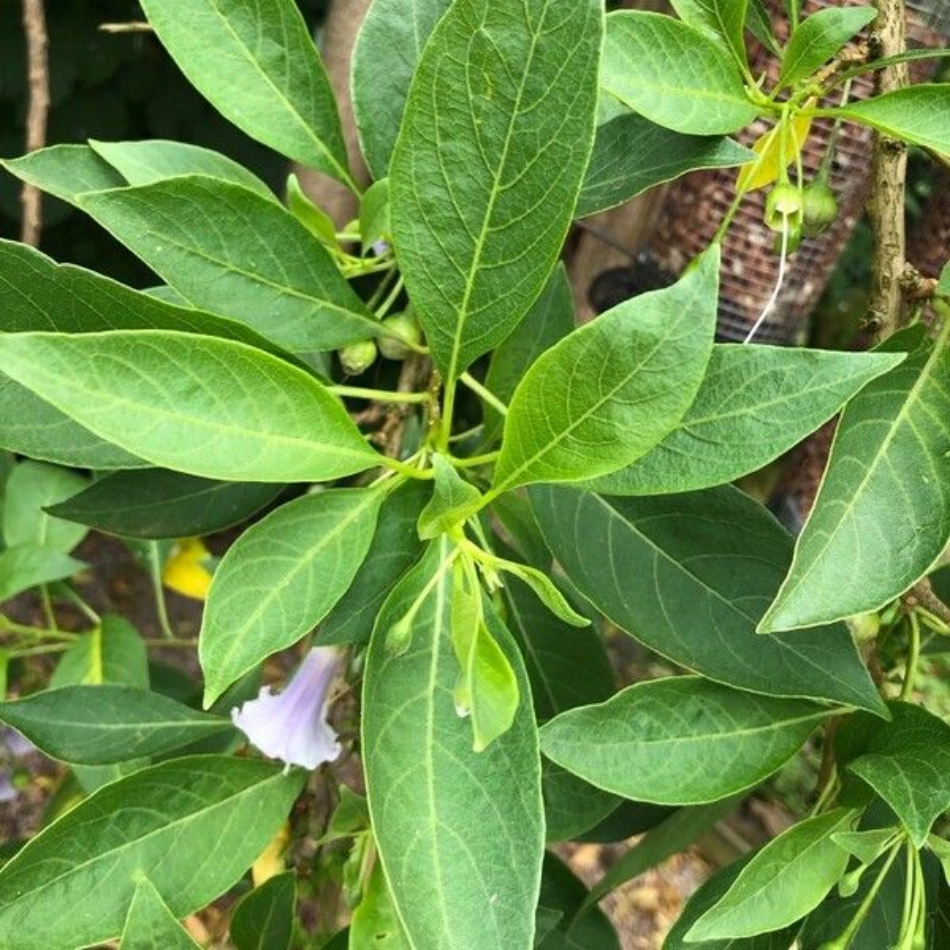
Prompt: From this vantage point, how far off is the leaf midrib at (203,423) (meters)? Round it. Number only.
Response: 0.47

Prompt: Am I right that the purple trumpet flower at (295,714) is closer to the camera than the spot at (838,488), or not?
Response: nope

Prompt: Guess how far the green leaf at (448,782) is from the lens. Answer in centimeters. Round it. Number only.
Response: 52

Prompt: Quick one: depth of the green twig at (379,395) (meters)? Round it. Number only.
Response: 0.56

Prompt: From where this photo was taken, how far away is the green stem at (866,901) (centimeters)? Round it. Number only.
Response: 57

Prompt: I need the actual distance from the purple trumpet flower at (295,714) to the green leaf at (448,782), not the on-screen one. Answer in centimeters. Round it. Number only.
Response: 12

